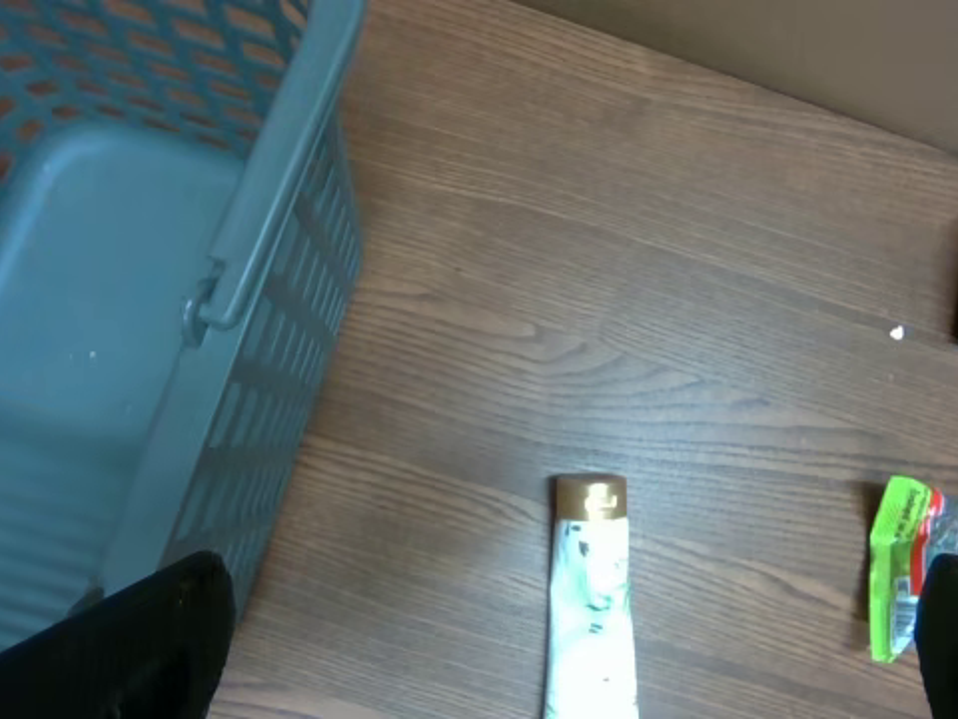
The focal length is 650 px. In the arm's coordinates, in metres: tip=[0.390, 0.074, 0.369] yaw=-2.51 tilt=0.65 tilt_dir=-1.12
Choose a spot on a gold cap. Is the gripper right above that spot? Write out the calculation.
Gold cap: pixel (587, 492)
Going straight down, the gripper lands at: (490, 502)
Error right in the picture ≈ 0.063 m
Error up in the picture ≈ 0.008 m
Picture right, in the arm's axes = (cos(yaw), sin(yaw)) = (cos(-2.51), sin(-2.51)) = (-0.807, -0.590)
Picture up, in the arm's axes = (-sin(yaw), cos(yaw)) = (0.590, -0.807)
Move = error right * picture right + error up * picture up = 0.063 * (-0.807, -0.590) + 0.008 * (0.590, -0.807) = (-0.046, -0.044) m
Goal = tip + move = (0.390, 0.074) + (-0.046, -0.044) = (0.344, 0.030) m
Length of the move = sqrt((-0.046)^2 + (-0.044)^2) = 0.064 m
Lined up (within 0.02 m)? 0.064 >= 0.02, so no
